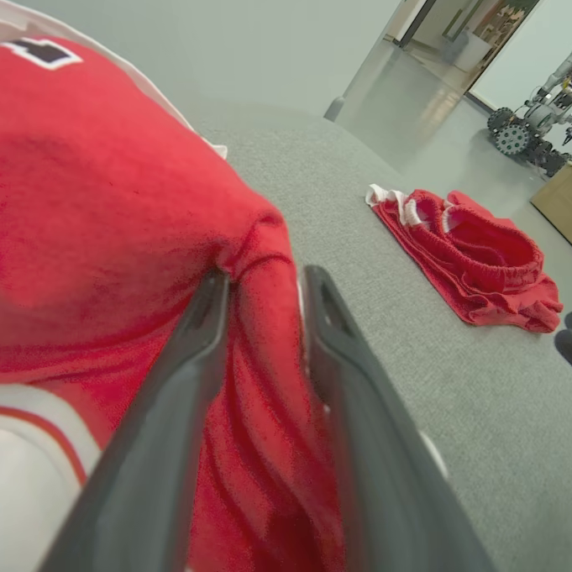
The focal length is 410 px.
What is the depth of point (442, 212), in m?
0.365
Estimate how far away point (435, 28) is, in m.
4.095
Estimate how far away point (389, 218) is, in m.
0.370
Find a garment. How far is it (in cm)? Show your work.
Pixel: (501, 291)
Endpoints: (431, 283), (509, 220)
Size in the image = sqrt((509 - 431)^2 + (283 - 220)^2) = 100 px
True size: about 8.4 cm
Distance from the camera = focal length * true size / size in the image = 410 * 8.4 / 100 = 34.4 cm
